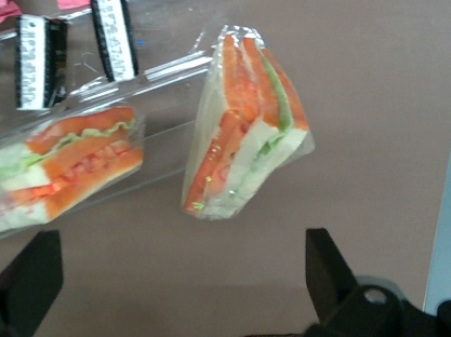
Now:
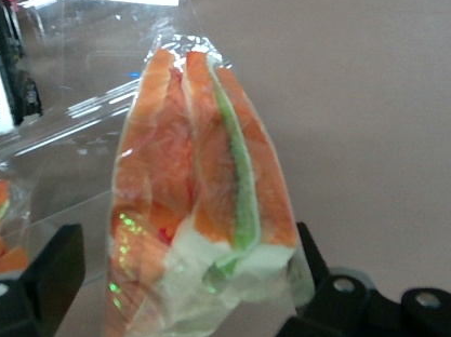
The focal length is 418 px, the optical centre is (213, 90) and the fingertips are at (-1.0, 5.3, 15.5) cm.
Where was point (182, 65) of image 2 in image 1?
[240, 45]
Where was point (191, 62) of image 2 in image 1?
[247, 44]
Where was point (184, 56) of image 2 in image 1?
[241, 40]
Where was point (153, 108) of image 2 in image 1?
[232, 68]
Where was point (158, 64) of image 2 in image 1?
[228, 44]
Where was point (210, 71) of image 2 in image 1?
[258, 50]
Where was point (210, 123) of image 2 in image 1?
[263, 77]
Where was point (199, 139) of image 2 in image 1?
[258, 84]
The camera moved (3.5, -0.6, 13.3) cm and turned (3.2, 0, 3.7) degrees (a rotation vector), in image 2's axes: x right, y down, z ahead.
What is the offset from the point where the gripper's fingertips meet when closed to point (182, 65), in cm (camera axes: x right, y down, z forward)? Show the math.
In image 1: (240, 45)
Lens distortion: small
Without the rotation = (240, 45) rotated by (-3.2, 0, -3.7) degrees = (238, 67)
Disparity in x = 238 - 182 = 56 px
Pixels from centre = 238 - 213 = 25 px
Depth = (focal length * move right - pixels from centre * move ahead) / disparity = (418 * 3.5 - 25 * 13.3) / 56 = (1463 - 332.5) / 56 = 1130.5 / 56 = 20.2 cm
Right of the camera = (x - centre x) * depth / focal length = (182 - 213) * 20.2 / 418 = -1.5 cm
Down from the camera = (y - centre y) * depth / focal length = (65 - 90) * 20.2 / 418 = -1.2 cm
Offset = (right, down, depth) - fingertips = (-1.5, -1.2, 20.2) - (-1.0, 5.3, 15.5) = (-0.5, -6.5, 4.7) cm
If I closed now, would that point be between the fingertips? no
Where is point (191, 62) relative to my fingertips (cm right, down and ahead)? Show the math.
In image 1: (247, 44)
Lens distortion: small
Without the rotation = (247, 44) rotated by (-3.2, 0, -3.7) degrees = (245, 65)
Disparity in x = 245 - 191 = 54 px
Pixels from centre = 245 - 213 = 32 px
Depth = (focal length * move right - pixels from centre * move ahead) / disparity = (418 * 3.5 - 32 * 13.3) / 54 = (1463 - 425.6) / 54 = 1037.4 / 54 = 19.2 cm
Right of the camera = (x - centre x) * depth / focal length = (191 - 213) * 19.2 / 418 = -1.0 cm
Down from the camera = (y - centre y) * depth / focal length = (62 - 90) * 19.2 / 418 = -1.3 cm
Offset = (right, down, depth) - fingertips = (-1.0, -1.3, 19.2) - (-1.0, 5.3, 15.5) = (0.0, -6.6, 3.7) cm
If I closed now, would that point be between the fingertips? no
